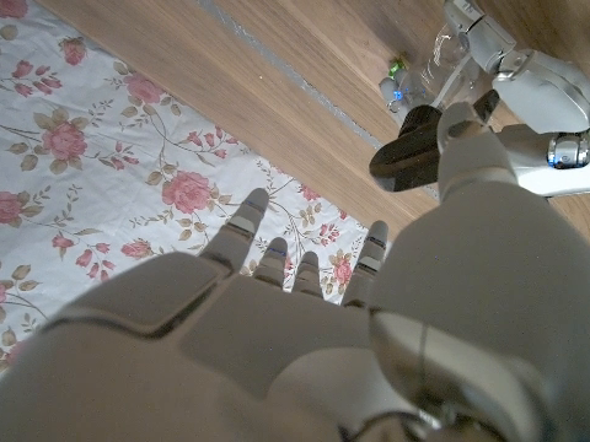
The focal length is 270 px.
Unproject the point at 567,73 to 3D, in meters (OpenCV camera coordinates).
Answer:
(0.179, -0.091, 0.157)

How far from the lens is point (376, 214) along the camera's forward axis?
2.102 ft

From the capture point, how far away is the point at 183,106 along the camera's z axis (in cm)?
60.2

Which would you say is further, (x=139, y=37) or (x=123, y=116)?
(x=123, y=116)

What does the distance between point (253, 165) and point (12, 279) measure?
1.379 ft

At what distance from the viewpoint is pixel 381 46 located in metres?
0.29

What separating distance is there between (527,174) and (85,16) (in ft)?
2.11

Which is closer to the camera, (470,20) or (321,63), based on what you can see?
(470,20)

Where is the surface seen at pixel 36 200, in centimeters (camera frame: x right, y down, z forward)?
(-40.6, -2.8, 51.0)

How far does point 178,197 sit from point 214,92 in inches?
7.82

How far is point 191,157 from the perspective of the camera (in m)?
0.60

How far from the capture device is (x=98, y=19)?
0.48 meters

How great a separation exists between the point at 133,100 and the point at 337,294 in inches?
22.52

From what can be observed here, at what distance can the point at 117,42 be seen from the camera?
51.4 centimetres

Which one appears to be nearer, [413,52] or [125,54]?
[413,52]

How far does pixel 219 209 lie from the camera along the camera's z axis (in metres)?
0.61

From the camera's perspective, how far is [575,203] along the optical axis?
0.33 meters

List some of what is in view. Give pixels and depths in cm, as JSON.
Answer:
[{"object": "flowered cloth", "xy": [75, 161], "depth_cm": 53.3}]
